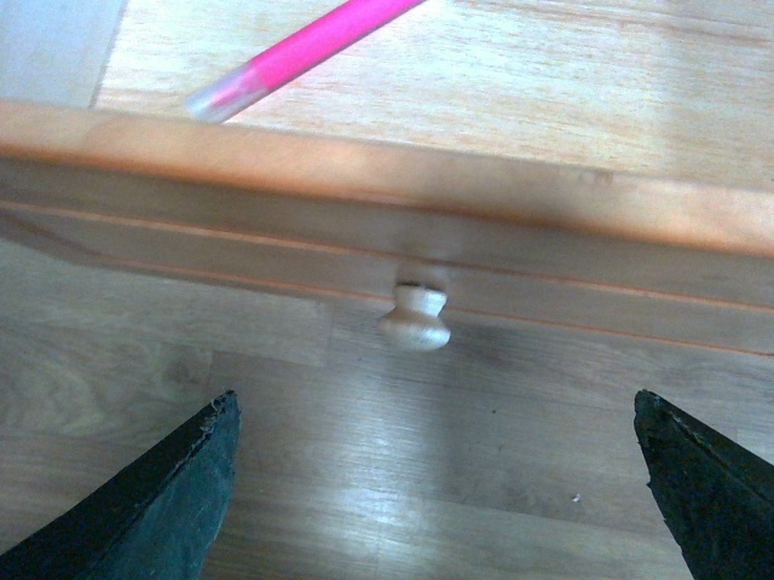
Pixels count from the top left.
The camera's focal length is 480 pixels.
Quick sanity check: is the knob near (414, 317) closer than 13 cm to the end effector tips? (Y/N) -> Y
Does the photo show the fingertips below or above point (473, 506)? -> above
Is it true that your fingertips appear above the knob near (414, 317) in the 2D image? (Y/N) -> N
